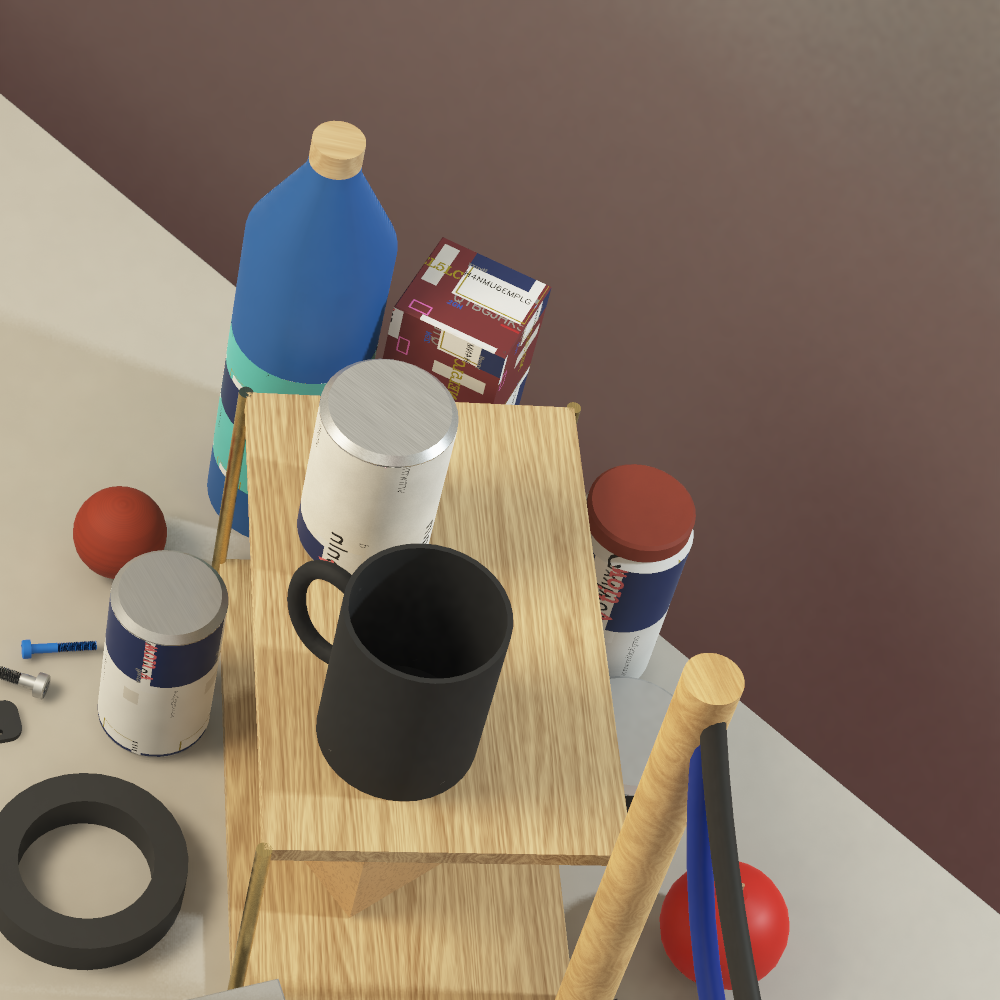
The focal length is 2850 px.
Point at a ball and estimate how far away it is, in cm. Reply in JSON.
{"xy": [117, 529], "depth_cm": 170.3}
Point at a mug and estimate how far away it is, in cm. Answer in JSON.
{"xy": [415, 635], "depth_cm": 150.6}
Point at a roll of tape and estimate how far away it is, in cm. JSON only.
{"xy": [111, 812], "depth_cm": 162.2}
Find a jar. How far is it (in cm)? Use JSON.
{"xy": [637, 557], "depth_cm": 164.8}
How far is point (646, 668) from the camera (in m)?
1.773
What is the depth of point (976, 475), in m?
1.973
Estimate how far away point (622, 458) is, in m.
2.236
